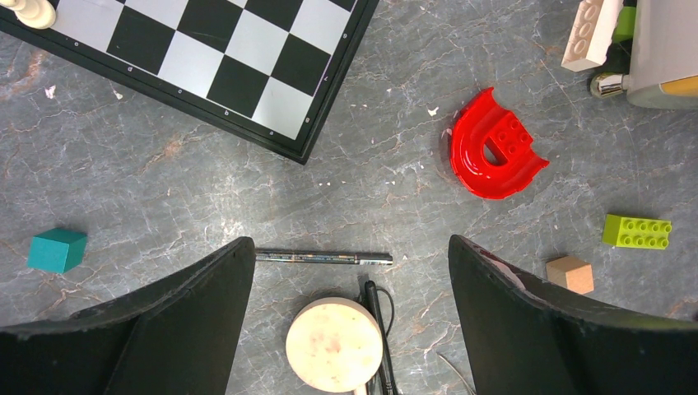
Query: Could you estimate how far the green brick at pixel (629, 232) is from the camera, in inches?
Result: Roughly 14.5 in from the viewpoint.
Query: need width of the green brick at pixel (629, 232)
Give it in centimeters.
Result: Just about 3.1 cm.
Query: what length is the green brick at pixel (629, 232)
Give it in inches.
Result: Around 2.7 in, longest side.
